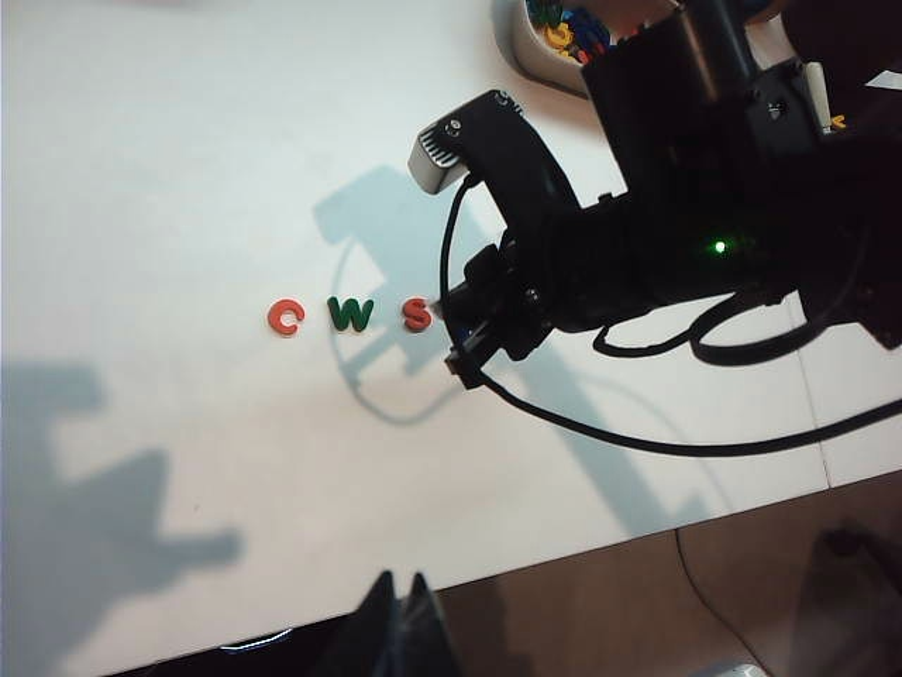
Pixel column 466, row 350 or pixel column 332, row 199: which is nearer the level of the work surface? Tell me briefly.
The one that's lower is pixel column 332, row 199.

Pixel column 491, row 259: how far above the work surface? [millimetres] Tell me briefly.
Relative to the work surface, the height of pixel column 491, row 259 is 162 mm.

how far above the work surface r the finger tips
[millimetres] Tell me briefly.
To bring its tips level with the work surface, the hand must descend 345 mm.

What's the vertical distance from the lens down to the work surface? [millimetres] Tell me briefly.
The lens's height over the work surface is 440 mm.

